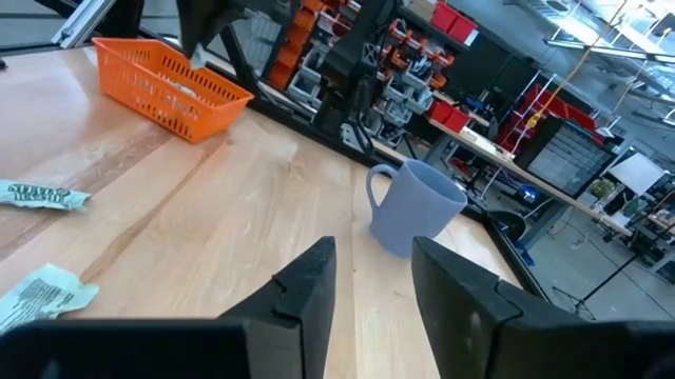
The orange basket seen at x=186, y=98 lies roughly 13.2 inches from the fingertips.
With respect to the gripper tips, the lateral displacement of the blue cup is 3.3 inches to the right.
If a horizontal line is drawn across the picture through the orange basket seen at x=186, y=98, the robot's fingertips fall below it.
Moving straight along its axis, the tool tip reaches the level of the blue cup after 9.9 inches.
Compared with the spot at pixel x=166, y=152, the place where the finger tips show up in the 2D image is lower.
